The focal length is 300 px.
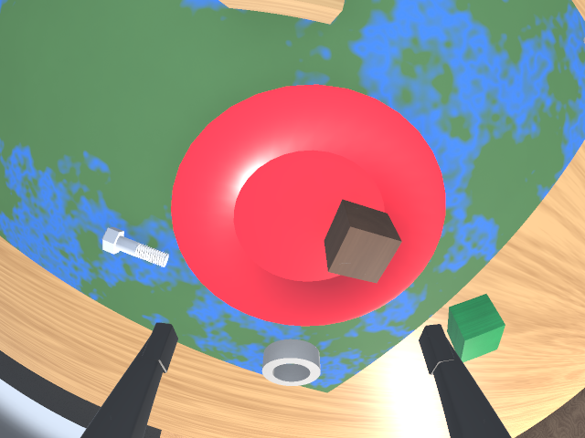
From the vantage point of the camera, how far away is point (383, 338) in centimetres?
23.1

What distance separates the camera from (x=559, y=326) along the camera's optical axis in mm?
246

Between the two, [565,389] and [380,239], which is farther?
[565,389]

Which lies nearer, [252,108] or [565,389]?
[252,108]

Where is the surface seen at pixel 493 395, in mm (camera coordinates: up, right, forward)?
(-274, 311, 328)

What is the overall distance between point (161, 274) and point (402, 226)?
16.6cm

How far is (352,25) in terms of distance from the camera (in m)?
0.119

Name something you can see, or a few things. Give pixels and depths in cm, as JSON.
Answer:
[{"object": "plate", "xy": [292, 196], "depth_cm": 16.2}, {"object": "cube", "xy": [360, 242], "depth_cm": 14.1}, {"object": "bolt", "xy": [132, 246], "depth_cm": 17.3}, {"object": "block", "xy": [474, 328], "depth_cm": 18.7}]

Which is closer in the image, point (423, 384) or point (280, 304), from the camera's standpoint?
point (280, 304)

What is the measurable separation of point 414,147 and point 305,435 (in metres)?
0.429

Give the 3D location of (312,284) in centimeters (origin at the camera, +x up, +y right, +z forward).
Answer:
(-4.3, 1.3, 19.3)

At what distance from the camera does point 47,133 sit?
0.470ft

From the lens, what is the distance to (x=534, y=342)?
0.846 feet

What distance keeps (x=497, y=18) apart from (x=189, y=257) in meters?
0.229

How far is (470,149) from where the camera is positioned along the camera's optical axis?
0.486ft

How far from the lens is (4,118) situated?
13.4 centimetres

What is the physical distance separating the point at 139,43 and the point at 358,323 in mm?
240

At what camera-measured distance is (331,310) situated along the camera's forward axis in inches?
7.69
